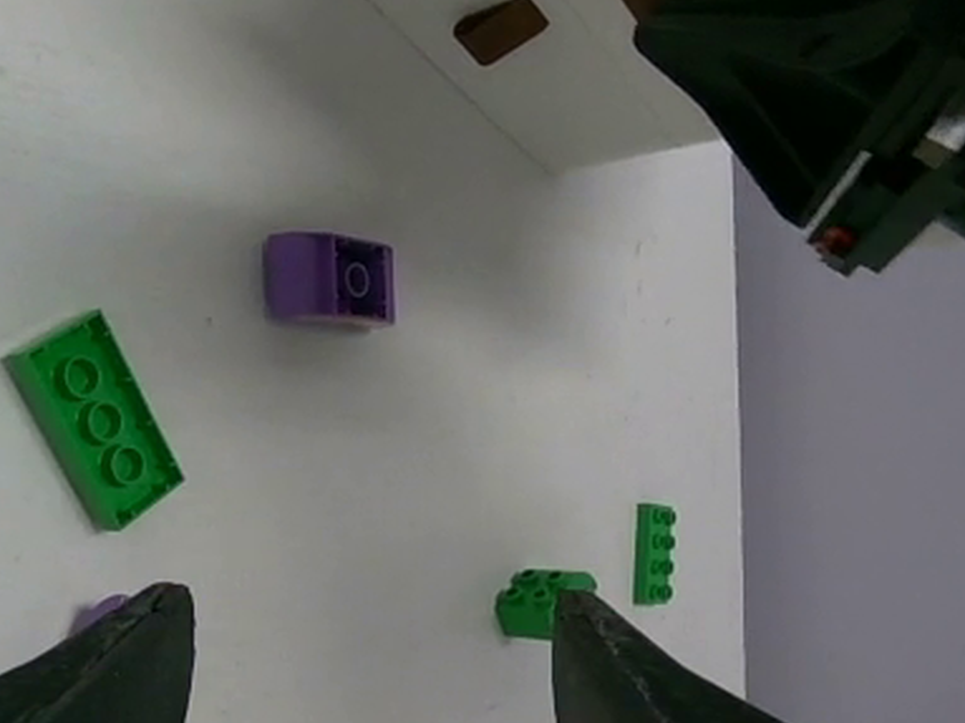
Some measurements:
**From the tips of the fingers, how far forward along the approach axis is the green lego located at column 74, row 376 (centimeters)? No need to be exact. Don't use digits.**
Fourteen centimetres.

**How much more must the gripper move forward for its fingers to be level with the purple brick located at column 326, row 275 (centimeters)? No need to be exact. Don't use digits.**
Twenty-two centimetres.

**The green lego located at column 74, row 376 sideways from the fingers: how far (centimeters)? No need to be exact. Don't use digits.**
Left: ten centimetres.

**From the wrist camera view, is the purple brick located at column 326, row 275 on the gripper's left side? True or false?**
True.

